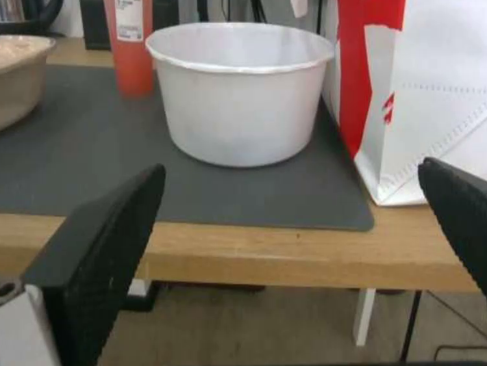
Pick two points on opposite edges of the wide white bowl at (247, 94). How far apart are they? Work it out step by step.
Physical span: about 17.5 cm
Endpoints: (162, 94), (319, 94)
Span in pixels = 319 - 162 = 157 px
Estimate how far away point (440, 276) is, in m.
0.248
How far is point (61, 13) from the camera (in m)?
0.847
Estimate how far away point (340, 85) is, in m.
0.350
